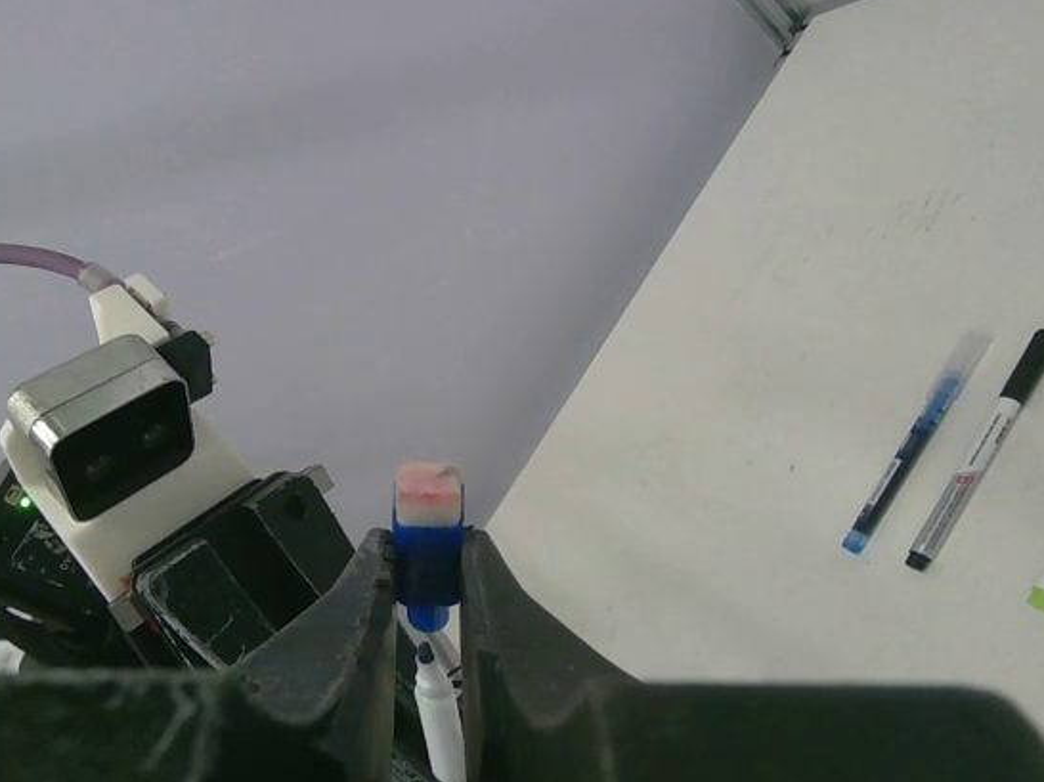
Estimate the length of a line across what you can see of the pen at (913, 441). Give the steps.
Actual size: about 14.5 cm
Opposite edges: (849, 549), (979, 333)
Size in the image = sqrt((979 - 849)^2 + (549 - 333)^2) = 252 px
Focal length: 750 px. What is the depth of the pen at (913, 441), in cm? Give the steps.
Distance = focal length * actual size / size in the image = 750 * 14.5 / 252 = 43.2 cm
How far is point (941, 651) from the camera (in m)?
0.356
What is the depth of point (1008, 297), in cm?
41.6
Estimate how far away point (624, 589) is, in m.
0.553
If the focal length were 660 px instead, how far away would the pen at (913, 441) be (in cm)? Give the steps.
Distance = focal length * actual size / size in the image = 660 * 14.5 / 252 = 38.0 cm
